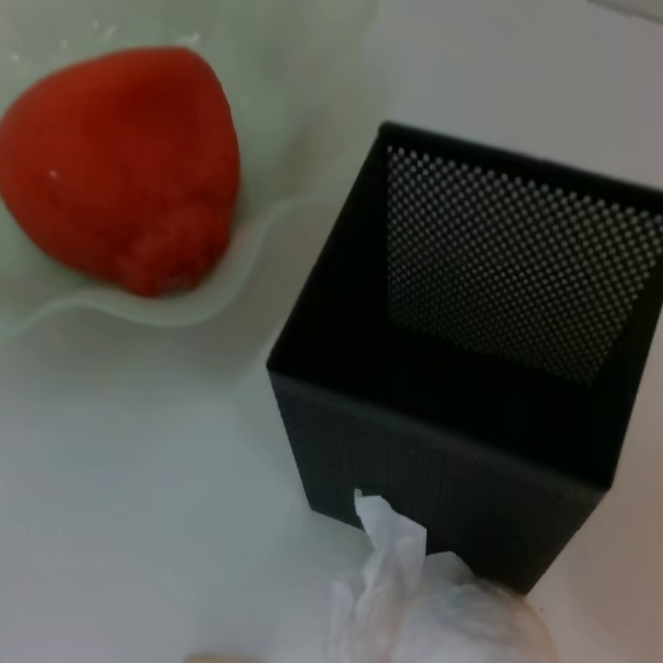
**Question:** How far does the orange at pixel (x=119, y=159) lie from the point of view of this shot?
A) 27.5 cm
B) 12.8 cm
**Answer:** A)

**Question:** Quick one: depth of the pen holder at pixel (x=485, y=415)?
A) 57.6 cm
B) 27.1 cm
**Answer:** B)

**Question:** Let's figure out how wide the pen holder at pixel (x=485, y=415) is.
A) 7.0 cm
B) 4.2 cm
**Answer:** A)

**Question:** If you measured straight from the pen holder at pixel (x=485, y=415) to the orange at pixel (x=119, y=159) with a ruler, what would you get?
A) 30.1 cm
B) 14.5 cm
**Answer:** B)

